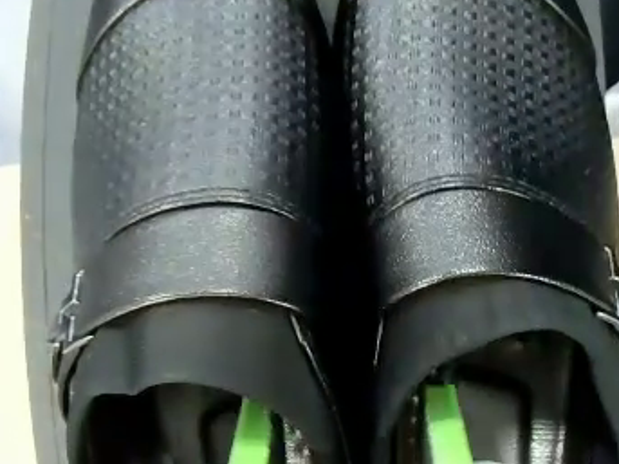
the point at 11,8 z distance from camera ... 55 inches
the point at 401,232 camera distance ... 5 inches
depth of the point at 166,352 ... 4 inches
